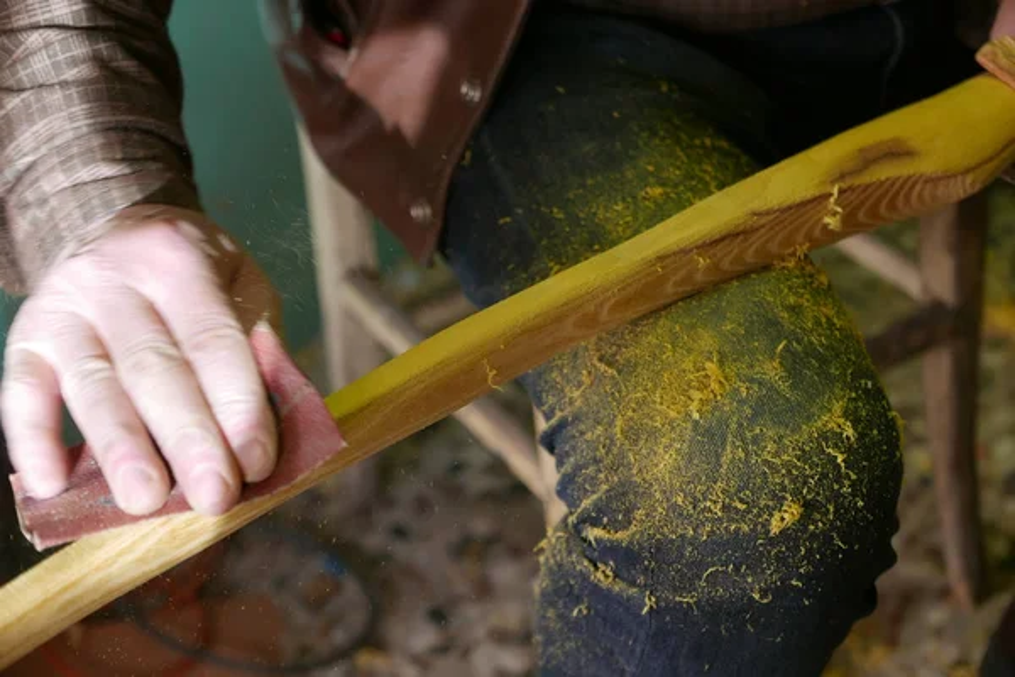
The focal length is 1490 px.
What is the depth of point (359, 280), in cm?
91.2
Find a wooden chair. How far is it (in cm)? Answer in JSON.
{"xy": [890, 347], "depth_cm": 90.0}
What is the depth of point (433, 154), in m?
0.754
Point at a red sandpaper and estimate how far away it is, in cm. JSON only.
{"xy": [95, 491], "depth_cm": 51.9}
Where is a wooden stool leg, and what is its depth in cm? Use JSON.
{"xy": [954, 385], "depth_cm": 96.1}
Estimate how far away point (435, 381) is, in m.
0.566
